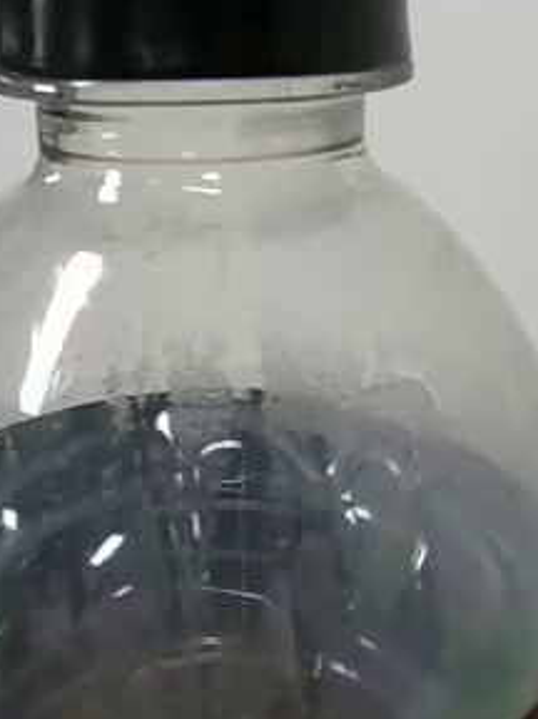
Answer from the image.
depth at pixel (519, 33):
41.3 cm
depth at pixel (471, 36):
43.0 cm
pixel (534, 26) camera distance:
40.7 cm
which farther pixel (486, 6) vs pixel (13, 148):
pixel (13, 148)
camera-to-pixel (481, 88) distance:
43.4 cm
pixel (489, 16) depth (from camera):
42.0 cm
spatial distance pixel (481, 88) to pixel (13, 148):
46.0 cm
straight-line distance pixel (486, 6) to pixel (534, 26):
2.4 cm
